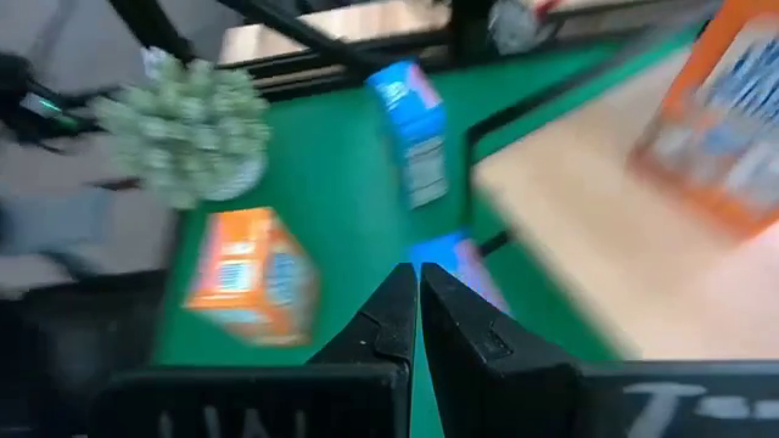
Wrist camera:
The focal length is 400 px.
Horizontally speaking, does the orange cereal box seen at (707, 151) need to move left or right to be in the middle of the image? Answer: left
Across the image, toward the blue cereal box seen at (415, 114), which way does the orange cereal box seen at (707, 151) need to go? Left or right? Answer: left
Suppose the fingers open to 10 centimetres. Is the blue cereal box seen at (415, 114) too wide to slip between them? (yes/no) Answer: no
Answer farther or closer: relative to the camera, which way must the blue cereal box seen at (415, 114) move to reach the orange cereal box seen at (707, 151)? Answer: closer
